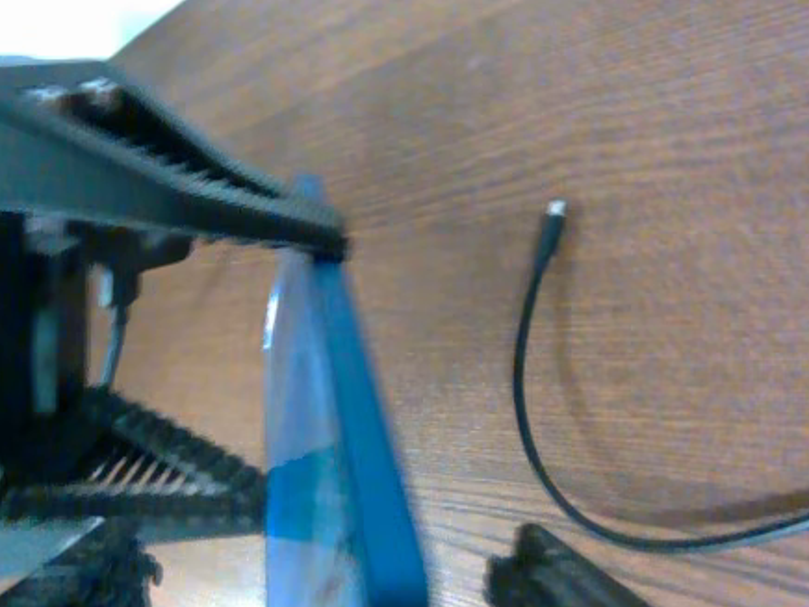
The gripper tips — how far from the charger at (x=552, y=232), in centimetres? No need to be exact. Spell it out. Answer: twenty-one centimetres
